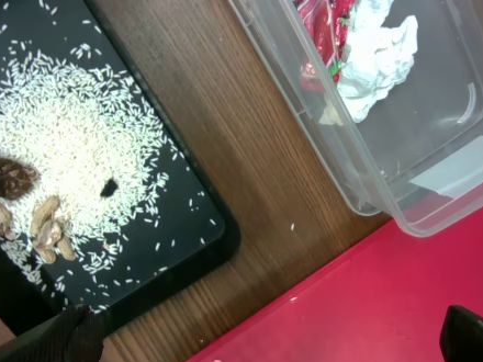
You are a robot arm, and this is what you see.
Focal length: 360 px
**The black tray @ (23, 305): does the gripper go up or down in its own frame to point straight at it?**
down

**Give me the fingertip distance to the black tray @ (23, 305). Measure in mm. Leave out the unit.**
292

